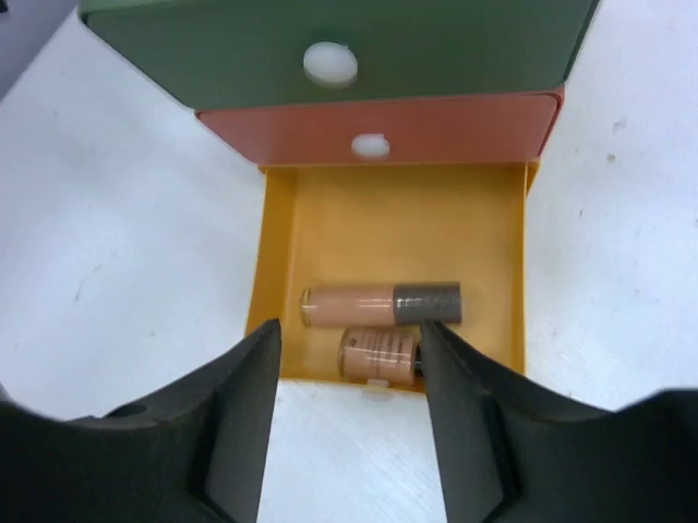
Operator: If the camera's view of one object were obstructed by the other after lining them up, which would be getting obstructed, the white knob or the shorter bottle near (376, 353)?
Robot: the shorter bottle
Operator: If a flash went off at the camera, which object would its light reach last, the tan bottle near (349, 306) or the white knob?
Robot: the tan bottle
